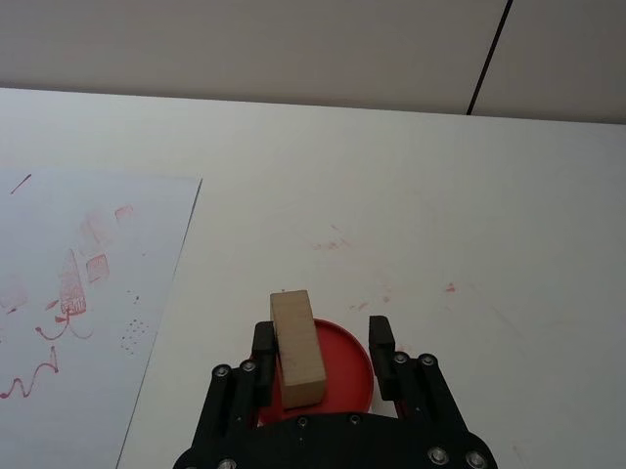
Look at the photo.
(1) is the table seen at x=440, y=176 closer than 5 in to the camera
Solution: No.
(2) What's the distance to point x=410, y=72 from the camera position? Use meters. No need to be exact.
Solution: 0.35
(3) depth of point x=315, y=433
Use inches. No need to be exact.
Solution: 4
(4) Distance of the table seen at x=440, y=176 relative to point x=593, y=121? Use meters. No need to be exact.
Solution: 0.20
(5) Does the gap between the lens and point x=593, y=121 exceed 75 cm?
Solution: No.
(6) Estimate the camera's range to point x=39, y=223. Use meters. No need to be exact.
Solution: 0.26
